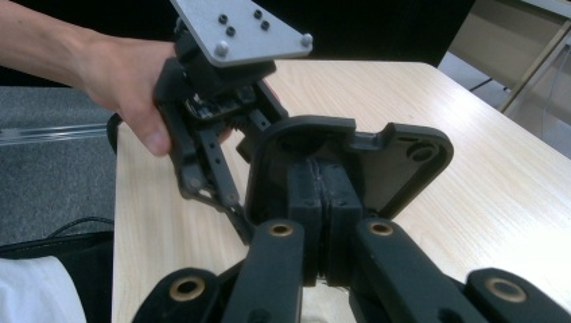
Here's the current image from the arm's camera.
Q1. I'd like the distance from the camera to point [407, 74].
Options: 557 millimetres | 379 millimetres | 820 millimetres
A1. 557 millimetres

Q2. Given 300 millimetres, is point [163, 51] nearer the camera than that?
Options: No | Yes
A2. Yes

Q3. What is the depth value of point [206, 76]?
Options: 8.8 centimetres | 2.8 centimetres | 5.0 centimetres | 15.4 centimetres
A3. 15.4 centimetres

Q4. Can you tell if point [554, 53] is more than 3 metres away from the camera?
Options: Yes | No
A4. No

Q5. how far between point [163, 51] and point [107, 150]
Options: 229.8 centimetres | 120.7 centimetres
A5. 120.7 centimetres

